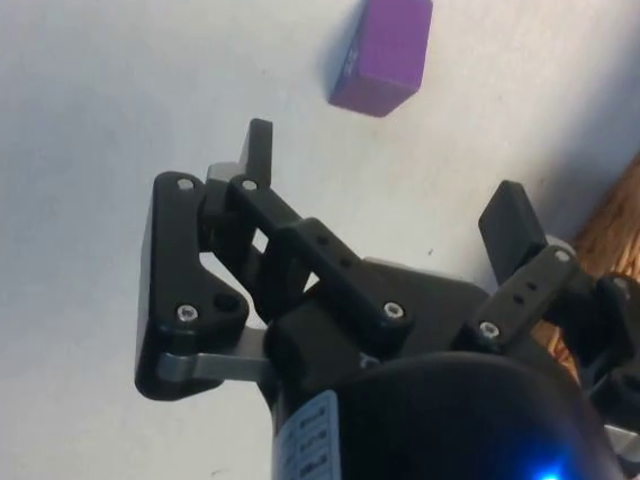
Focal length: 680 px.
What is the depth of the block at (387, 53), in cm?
30.4
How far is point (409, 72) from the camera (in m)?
0.293
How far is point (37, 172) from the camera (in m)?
0.351
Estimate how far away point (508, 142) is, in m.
0.349
